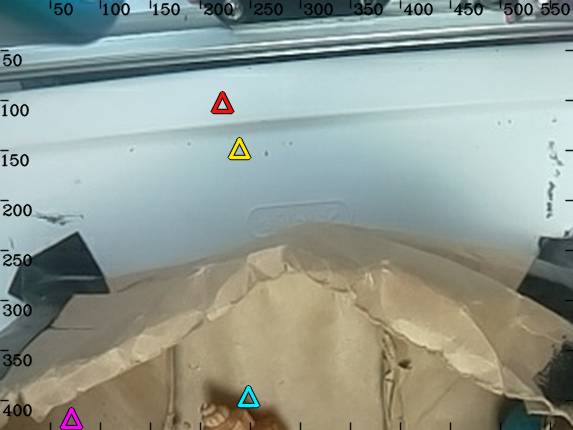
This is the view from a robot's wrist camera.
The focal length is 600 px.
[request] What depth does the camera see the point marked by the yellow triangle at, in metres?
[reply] 0.288 meters
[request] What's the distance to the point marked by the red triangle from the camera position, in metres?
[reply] 0.286 meters
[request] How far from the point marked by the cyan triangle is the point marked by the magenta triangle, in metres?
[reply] 0.088 meters
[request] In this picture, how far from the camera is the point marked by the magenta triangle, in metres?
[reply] 0.307 meters
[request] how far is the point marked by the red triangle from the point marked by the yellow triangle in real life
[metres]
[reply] 0.022 meters
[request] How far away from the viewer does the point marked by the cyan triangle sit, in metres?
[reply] 0.298 meters
